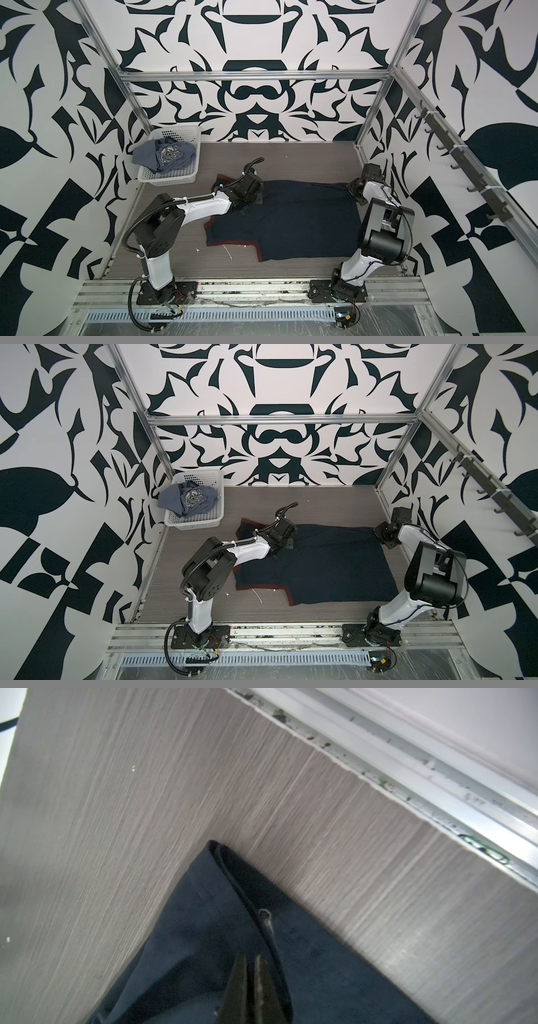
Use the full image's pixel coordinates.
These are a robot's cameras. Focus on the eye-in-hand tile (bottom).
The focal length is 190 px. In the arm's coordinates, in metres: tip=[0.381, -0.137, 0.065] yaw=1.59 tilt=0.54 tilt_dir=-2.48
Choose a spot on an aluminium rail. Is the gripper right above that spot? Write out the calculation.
Aluminium rail: pixel (437, 784)
Going straight down, the gripper lands at: (286, 925)
Offset right in the image: about 0.091 m
Offset up in the image: about 0.091 m
Image right, in the arm's axes = (cos(yaw), sin(yaw)) = (cos(1.59), sin(1.59)) = (-0.019, 1.000)
Image up, in the arm's axes = (-sin(yaw), cos(yaw)) = (-1.000, -0.019)
Move = offset right * image right + offset up * image up = 0.091 * (-0.019, 1.000) + 0.091 * (-1.000, -0.019) = (-0.093, 0.089) m
Goal = tip + move = (0.381, -0.137) + (-0.093, 0.089) = (0.288, -0.048) m
Length of the move = sqrt((-0.093)^2 + 0.089^2) = 0.129 m
Lined up (within 0.02 m)? 0.129 >= 0.02, so no
